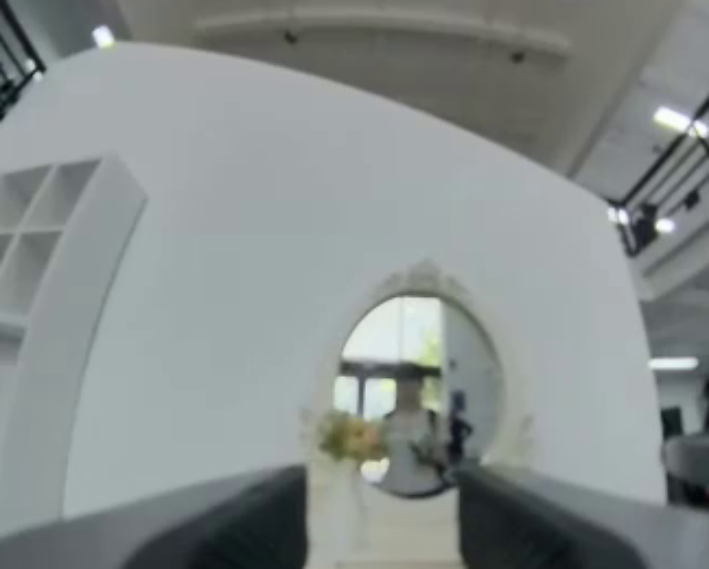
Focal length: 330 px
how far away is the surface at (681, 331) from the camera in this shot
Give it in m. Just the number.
3.215
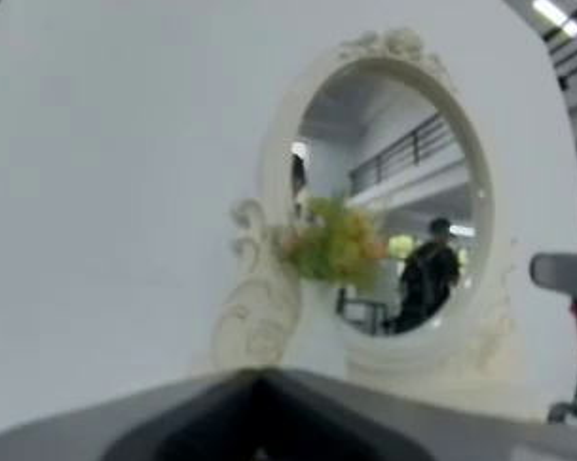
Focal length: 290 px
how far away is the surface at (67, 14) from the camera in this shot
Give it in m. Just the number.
0.463
